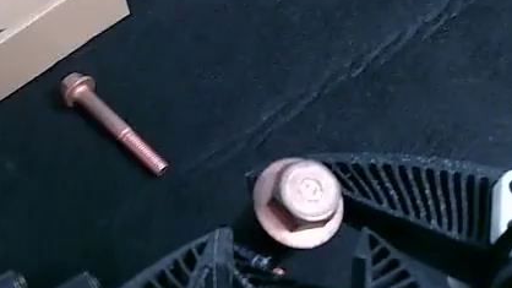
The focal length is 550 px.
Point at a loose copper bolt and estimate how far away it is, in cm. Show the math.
Pixel: (114, 124)
Opposite edges: (65, 77), (161, 174)
Size in pixels = √((161 - 65)² + (174 - 77)²) = 136 px
Real size ≈ 7.5 cm
Depth = focal length · real size / size in pixels = 550 · 7.5 / 136 = 30.3 cm
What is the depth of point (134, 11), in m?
0.34
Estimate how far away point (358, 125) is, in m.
0.31
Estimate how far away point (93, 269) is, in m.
0.28
